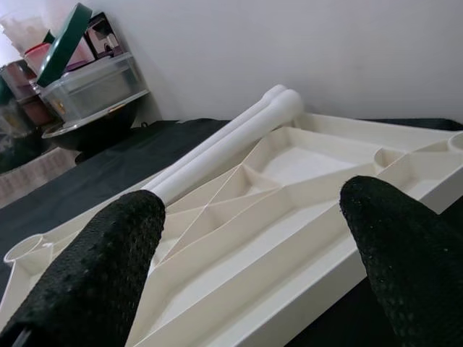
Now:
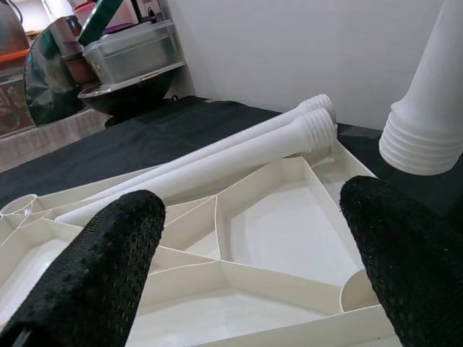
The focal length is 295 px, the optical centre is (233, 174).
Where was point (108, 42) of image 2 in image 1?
[70, 79]
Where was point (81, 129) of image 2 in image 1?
[47, 171]
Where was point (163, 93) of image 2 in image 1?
[129, 123]
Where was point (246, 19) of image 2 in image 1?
[208, 42]
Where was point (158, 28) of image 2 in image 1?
[118, 61]
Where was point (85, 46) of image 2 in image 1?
[44, 87]
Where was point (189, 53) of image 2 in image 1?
[152, 81]
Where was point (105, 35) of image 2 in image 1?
[66, 73]
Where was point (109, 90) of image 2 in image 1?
[76, 126]
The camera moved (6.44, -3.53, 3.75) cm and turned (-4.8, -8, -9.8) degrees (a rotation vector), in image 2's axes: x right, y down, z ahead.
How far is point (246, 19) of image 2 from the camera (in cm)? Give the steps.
Same point in image 1: (208, 42)
Lens distortion: small
Corrected for the turn = (208, 42) rotated by (4.8, 8, 9.8) degrees = (275, 12)
Shift in x = 275 - 246 = 29 px
Pixels from centre = 275 - 233 = 42 px
Depth = (focal length · move right - pixels from centre · move ahead) / shift = (295 · 6.44 - 42 · 3.75) / 29 = (1899.8 - 157.5) / 29 = 1742.3 / 29 = 60.1 cm
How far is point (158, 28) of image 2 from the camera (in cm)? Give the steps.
Same point in image 1: (118, 61)
Lens distortion: small
Corrected for the turn = (118, 61) rotated by (4.8, 8, 9.8) degrees = (182, 22)
Shift in x = 182 - 158 = 24 px
Pixels from centre = 182 - 233 = -51 px
Depth = (focal length · move right - pixels from centre · move ahead) / shift = (295 · 6.44 - (-51) · 3.75) / 24 = (1899.8 - (-191.25)) / 24 = 2091.05 / 24 = 87.1 cm
